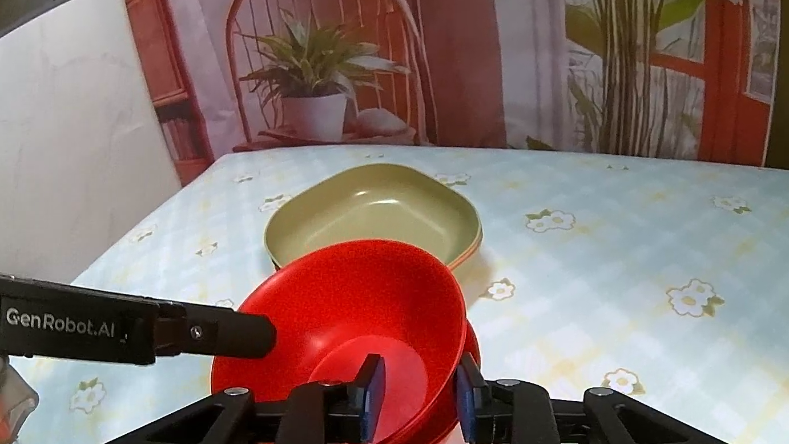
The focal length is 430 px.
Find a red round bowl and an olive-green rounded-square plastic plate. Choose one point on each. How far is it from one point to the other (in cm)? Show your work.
Red round bowl: pixel (343, 303), depth ≈ 19.7 cm
Olive-green rounded-square plastic plate: pixel (384, 200), depth ≈ 37.0 cm
Gap in the image plane ≈ 7.3 cm
Depth gap = 37.0 - 19.7 = 17.3 cm
Distance = √(gap in the image plane² + depth gap²) = √(7.3² + 17.3²) = 18.8 cm
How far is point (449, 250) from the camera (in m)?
0.330
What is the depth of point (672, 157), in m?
0.492
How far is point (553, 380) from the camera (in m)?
0.233
